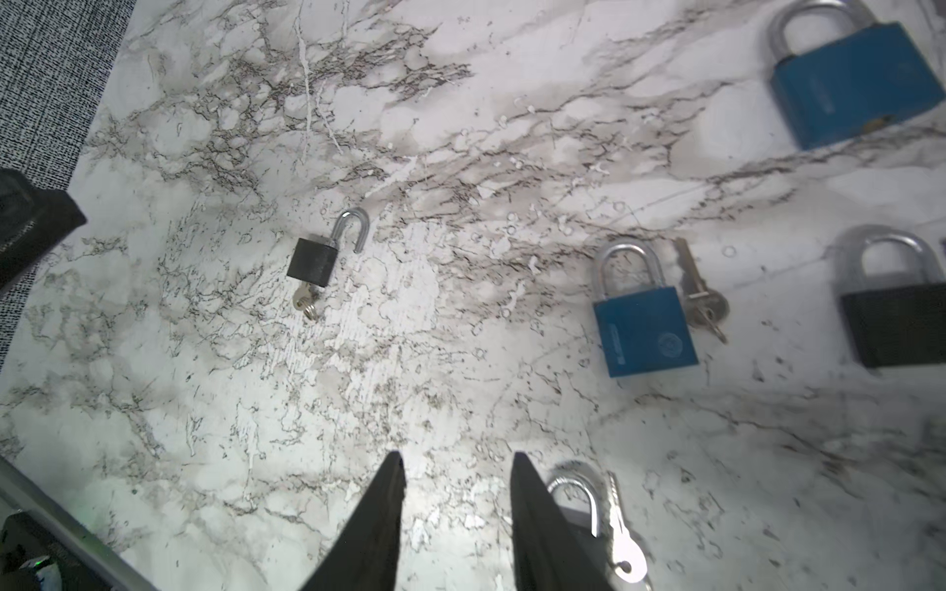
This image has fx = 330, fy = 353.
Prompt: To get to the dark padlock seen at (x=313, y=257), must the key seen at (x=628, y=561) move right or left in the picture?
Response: left

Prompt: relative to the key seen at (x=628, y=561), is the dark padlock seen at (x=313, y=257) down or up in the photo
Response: up

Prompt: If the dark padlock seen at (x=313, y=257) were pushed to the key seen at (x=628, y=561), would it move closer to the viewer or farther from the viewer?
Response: closer

